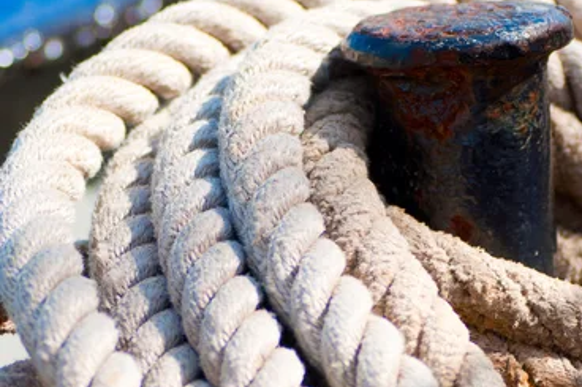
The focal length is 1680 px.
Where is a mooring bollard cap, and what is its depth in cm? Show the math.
Pixel: (459, 35)
Edges: (343, 45), (573, 26)
Size in the image = sqrt((573 - 343)^2 + (45 - 26)^2) = 231 px
True size ≈ 15.0 cm
Distance from the camera = focal length * true size / size in the image = 1680 * 15.0 / 231 = 109.1 cm
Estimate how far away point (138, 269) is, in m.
1.102
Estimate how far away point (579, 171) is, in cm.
129.1
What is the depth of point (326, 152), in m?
1.138
